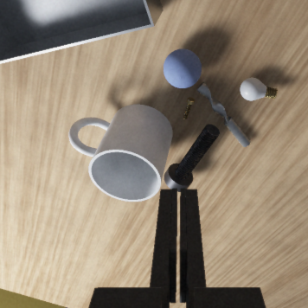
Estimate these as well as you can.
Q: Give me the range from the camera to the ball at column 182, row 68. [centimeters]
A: Approx. 30.4 centimeters.
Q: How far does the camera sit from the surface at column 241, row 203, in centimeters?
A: Approx. 47.3 centimeters.
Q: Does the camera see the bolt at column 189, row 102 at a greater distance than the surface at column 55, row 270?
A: No.
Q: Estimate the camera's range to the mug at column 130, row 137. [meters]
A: Approx. 0.341 meters.
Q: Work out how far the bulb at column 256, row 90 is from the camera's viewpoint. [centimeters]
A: Approx. 31.8 centimeters.
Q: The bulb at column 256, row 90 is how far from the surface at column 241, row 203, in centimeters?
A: Approx. 21.2 centimeters.
